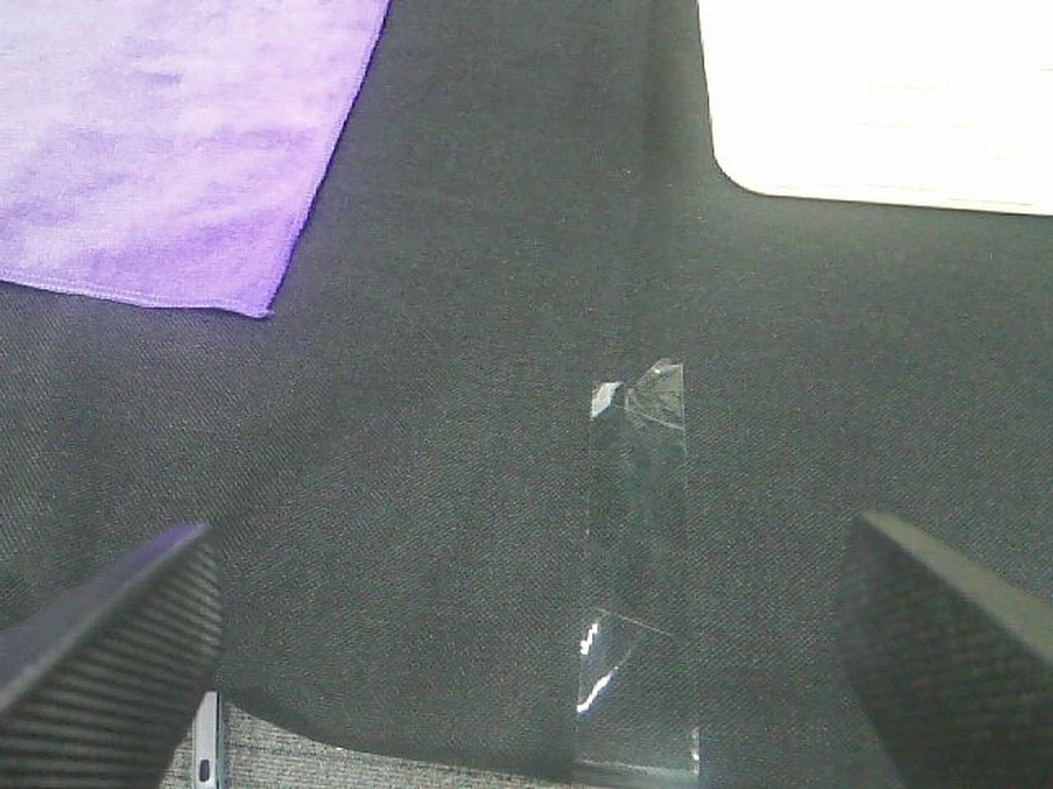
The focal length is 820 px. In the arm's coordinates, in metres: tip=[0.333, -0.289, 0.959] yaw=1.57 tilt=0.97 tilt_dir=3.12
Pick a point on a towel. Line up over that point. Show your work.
Towel: pixel (170, 130)
Spot straight below the gripper: below the picture
Gap right in the picture ≈ -0.191 m
Gap up in the picture ≈ 0.344 m
Picture right, in the arm's axes = (cos(yaw), sin(yaw)) = (cos(1.57), sin(1.57)) = (0.001, 1.000)
Picture up, in the arm's axes = (-sin(yaw), cos(yaw)) = (-1.000, 0.001)
Move = gap right × picture right + gap up × picture up = -0.191 × (0.001, 1.000) + 0.344 × (-1.000, 0.001) = (-0.344, -0.191) m
New position = tip + move = (0.333, -0.289) + (-0.344, -0.191) = (-0.011, -0.480) m
Length of the move = √((-0.344)² + (-0.191)²) = 0.393 m
Lined up before moving (within 0.02 m)? 0.393 ≥ 0.02, so no
